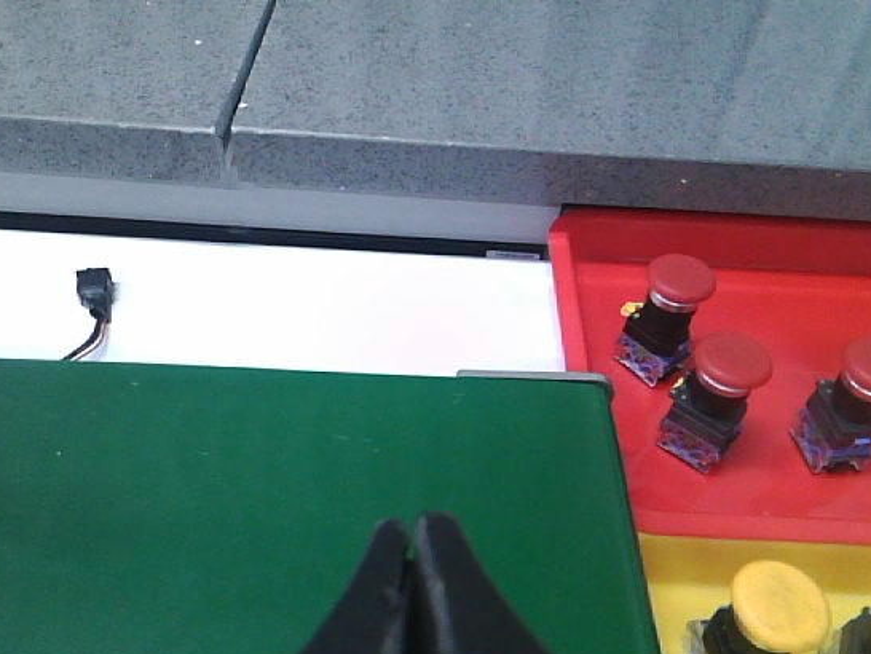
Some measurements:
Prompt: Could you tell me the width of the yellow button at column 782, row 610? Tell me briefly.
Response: 4 centimetres, roughly.

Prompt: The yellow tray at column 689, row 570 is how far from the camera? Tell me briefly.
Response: 39 centimetres or so.

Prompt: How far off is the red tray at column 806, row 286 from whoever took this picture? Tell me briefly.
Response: Looks like 54 centimetres.

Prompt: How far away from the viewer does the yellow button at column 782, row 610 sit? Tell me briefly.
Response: 31 centimetres, roughly.

